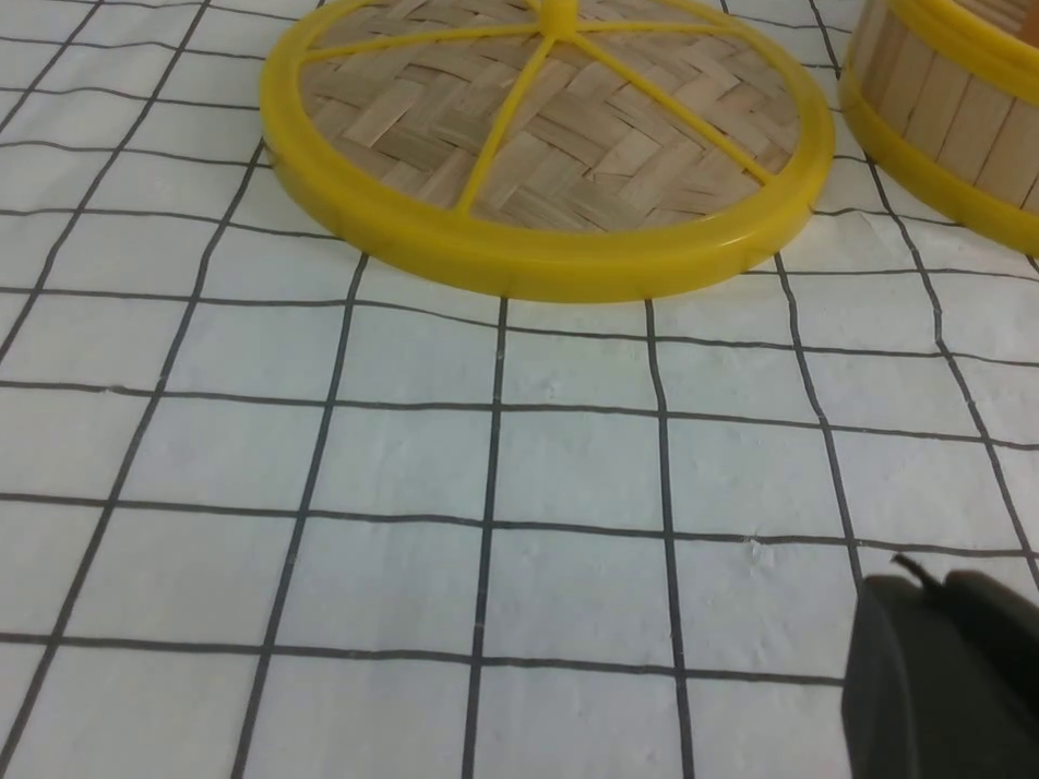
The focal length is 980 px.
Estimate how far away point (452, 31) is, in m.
0.375
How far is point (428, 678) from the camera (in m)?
0.220
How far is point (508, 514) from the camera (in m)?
0.254
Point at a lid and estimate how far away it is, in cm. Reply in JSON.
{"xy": [550, 147], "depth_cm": 33.6}
